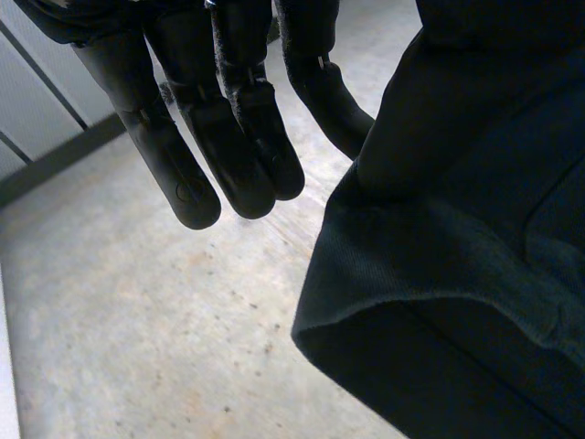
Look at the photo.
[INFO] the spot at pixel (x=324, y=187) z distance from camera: 31 in
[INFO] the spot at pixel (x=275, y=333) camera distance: 23 in
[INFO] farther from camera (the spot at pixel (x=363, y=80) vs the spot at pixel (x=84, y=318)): The spot at pixel (x=363, y=80)
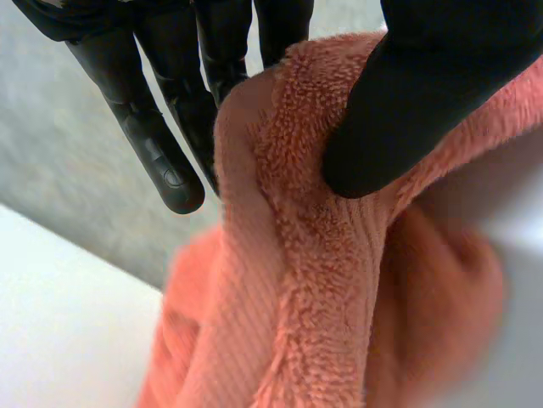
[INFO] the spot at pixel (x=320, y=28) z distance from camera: 19 in
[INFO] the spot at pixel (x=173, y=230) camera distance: 19 in
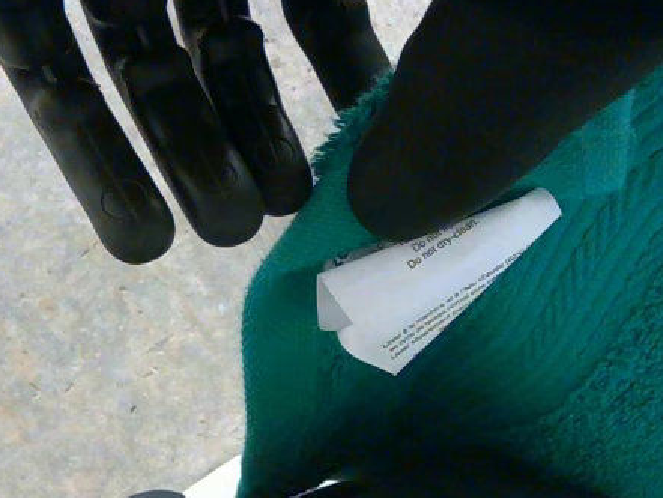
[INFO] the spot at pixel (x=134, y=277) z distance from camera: 23 in
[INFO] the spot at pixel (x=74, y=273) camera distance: 23 in
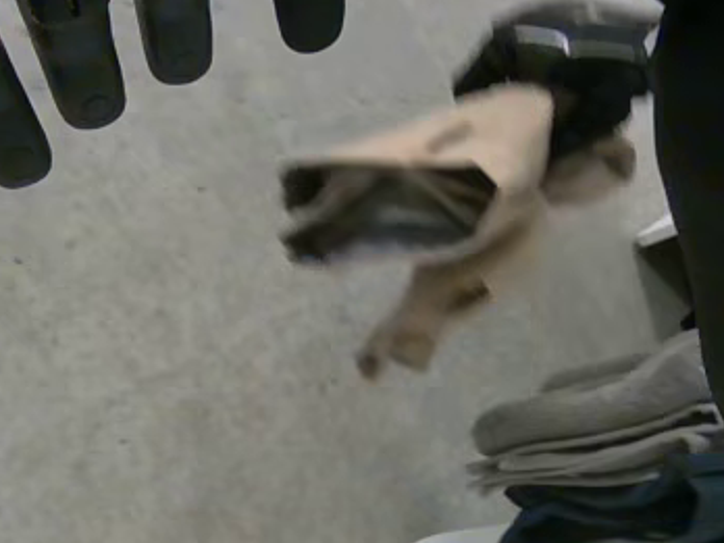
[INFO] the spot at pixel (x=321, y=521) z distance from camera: 34 in
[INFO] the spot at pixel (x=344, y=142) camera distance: 43 in
